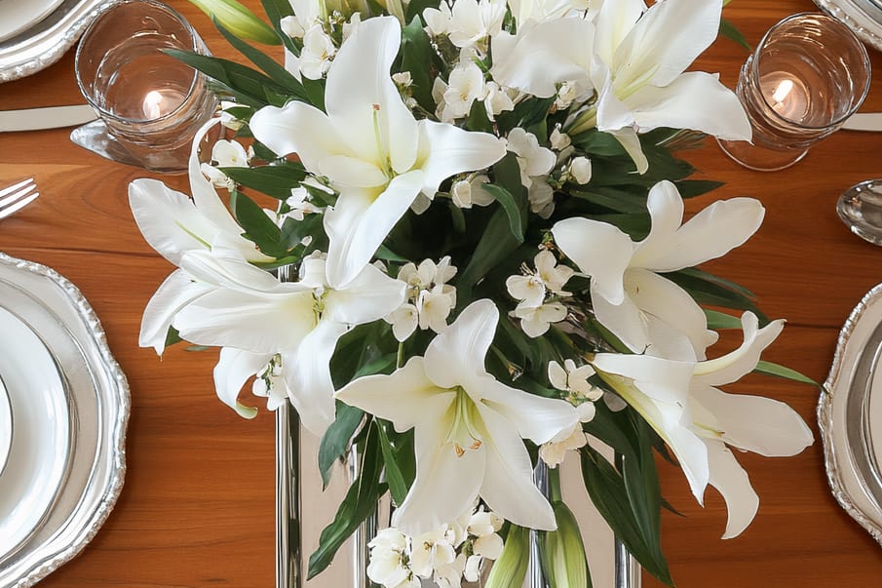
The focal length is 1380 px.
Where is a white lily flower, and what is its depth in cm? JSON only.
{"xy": [368, 146], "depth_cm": 76.5}
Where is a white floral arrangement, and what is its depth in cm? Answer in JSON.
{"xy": [477, 234], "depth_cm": 86.0}
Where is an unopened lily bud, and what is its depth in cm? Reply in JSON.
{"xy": [567, 566], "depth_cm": 91.0}
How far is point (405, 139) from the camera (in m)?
0.755
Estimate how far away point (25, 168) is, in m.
1.266
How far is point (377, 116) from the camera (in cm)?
75.2
